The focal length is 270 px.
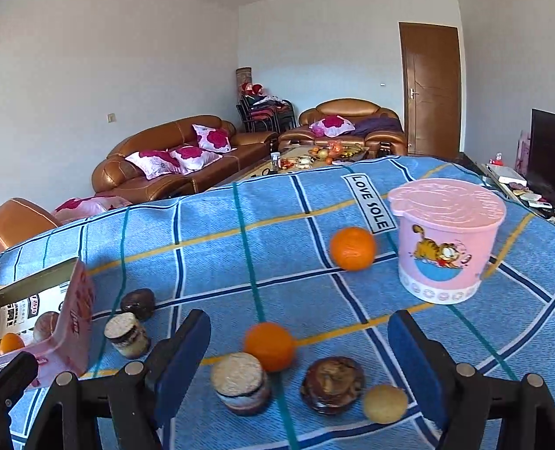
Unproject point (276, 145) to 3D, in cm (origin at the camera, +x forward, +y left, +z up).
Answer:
(334.6, 1.7, 101.9)

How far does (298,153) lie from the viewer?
2.110m

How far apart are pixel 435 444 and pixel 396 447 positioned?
0.94 inches

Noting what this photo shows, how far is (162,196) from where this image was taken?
1.825 metres

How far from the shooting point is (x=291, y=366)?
0.169 meters

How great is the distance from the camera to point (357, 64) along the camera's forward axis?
3.308 meters

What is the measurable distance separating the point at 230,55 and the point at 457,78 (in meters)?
3.460

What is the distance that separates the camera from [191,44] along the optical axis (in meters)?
2.921

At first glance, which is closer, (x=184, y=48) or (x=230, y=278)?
(x=230, y=278)

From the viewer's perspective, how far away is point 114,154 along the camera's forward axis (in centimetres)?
214.2

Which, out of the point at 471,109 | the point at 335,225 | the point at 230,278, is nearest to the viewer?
the point at 230,278

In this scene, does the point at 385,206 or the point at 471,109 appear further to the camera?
the point at 471,109

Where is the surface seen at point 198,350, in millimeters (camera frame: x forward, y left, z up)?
(96, 32, -49)

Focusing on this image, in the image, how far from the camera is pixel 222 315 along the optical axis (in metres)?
0.222

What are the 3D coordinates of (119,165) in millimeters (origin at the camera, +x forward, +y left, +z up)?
(2046, 1387, 533)

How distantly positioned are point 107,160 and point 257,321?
8.354ft

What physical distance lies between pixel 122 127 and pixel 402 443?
2995mm

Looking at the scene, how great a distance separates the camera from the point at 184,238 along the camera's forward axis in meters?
0.300

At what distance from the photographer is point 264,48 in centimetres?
365.7

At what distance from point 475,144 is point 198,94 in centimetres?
374.4

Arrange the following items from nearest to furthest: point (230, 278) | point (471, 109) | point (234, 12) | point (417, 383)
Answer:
1. point (417, 383)
2. point (230, 278)
3. point (471, 109)
4. point (234, 12)

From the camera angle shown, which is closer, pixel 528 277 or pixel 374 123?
pixel 528 277

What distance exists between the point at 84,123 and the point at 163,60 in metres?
1.300
